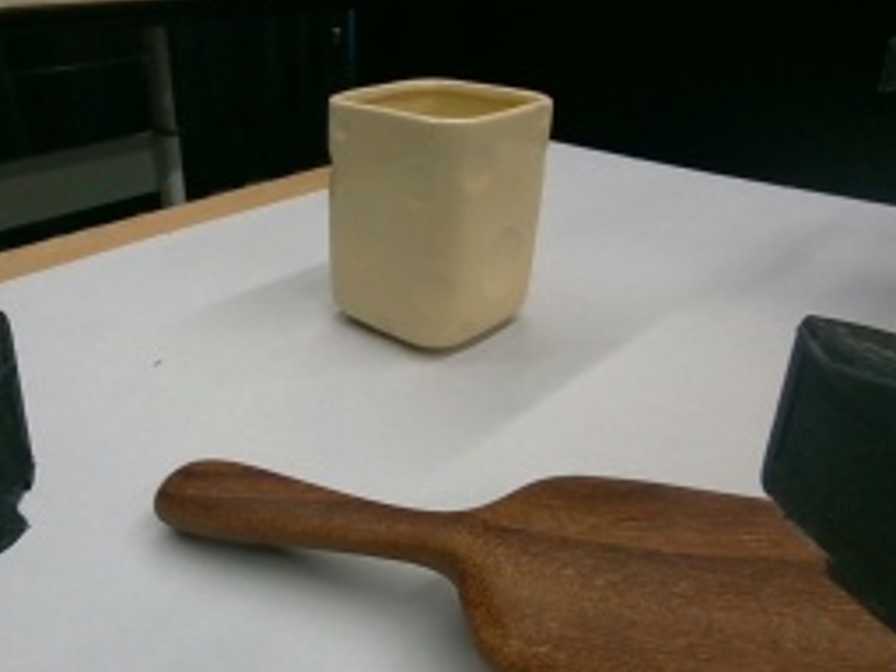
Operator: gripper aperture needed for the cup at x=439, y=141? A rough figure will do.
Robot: 10 cm
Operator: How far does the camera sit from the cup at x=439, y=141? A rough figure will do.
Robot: 31 cm
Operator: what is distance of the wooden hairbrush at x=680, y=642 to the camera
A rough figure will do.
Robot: 17 cm
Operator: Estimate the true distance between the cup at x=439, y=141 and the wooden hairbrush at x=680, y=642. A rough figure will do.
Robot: 21 cm
